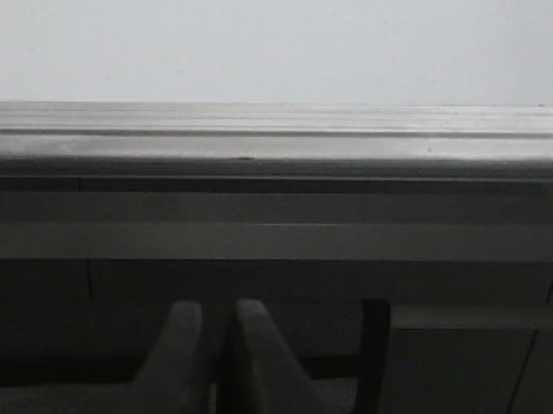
In camera coordinates, point (347, 139) has a depth of 24.0cm.
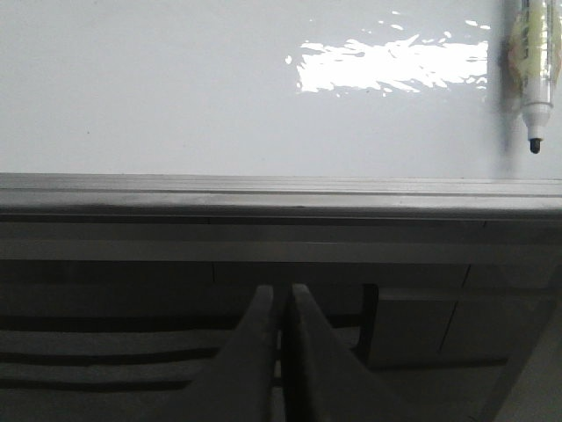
In camera coordinates, point (211, 370) has a depth of 7.4cm.
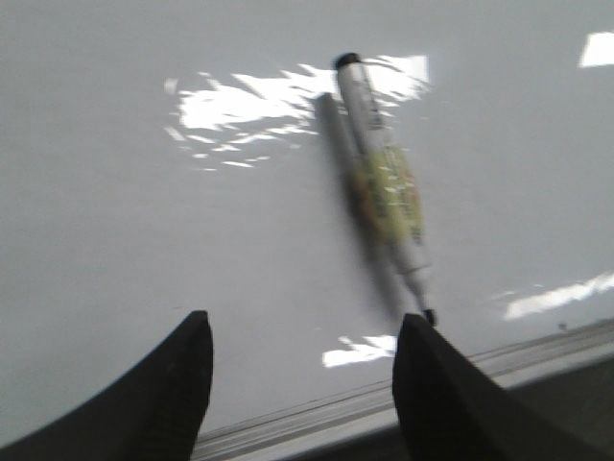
In camera coordinates, point (55, 302) has a depth of 19.3cm.
